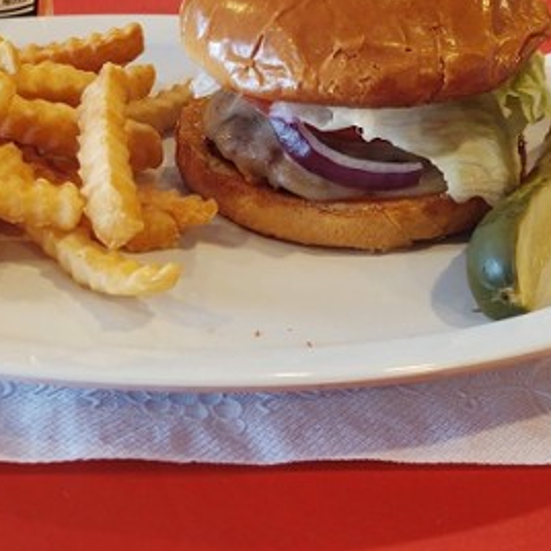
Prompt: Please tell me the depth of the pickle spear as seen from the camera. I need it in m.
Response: 0.479m

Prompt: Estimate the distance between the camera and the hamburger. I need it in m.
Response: 0.495m

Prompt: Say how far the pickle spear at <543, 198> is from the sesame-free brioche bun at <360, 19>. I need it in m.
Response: 0.078m

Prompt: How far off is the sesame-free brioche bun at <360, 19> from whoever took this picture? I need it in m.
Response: 0.500m

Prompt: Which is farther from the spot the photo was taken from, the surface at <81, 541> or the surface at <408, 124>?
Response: the surface at <408, 124>

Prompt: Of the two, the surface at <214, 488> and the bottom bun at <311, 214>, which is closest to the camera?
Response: the surface at <214, 488>

